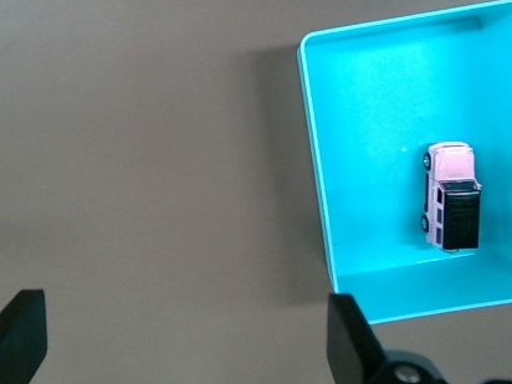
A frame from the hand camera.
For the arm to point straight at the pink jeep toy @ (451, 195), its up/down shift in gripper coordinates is 2.1 in down.
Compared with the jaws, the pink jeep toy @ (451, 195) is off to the right.
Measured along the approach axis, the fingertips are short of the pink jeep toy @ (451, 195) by 13.7 in.
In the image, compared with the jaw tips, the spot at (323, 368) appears lower.
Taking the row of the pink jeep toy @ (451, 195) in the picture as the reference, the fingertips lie below it.
